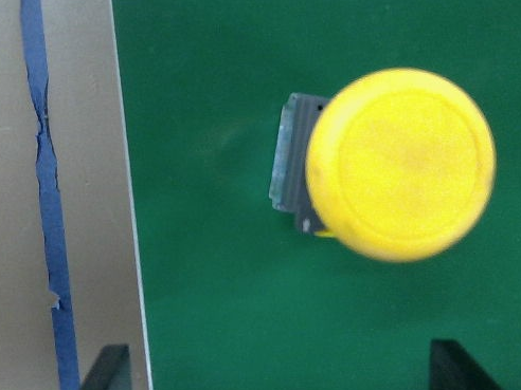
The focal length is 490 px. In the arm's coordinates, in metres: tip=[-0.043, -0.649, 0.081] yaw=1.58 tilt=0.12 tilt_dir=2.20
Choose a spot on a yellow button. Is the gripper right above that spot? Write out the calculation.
Yellow button: pixel (401, 150)
Going straight down, the gripper lands at: (272, 343)
Offset right in the image ≈ 0.031 m
Offset up in the image ≈ 0.066 m
Image right, in the arm's axes = (cos(yaw), sin(yaw)) = (cos(1.58), sin(1.58)) = (-0.009, 1.000)
Image up, in the arm's axes = (-sin(yaw), cos(yaw)) = (-1.000, -0.009)
Move = offset right * image right + offset up * image up = 0.031 * (-0.009, 1.000) + 0.066 * (-1.000, -0.009) = (-0.066, 0.030) m
Goal = tip + move = (-0.043, -0.649) + (-0.066, 0.030) = (-0.109, -0.619) m
Distance to move = sqrt((-0.066)^2 + 0.030^2) = 0.072 m
Lined up (within 0.02 m)? 0.072 >= 0.02, so no
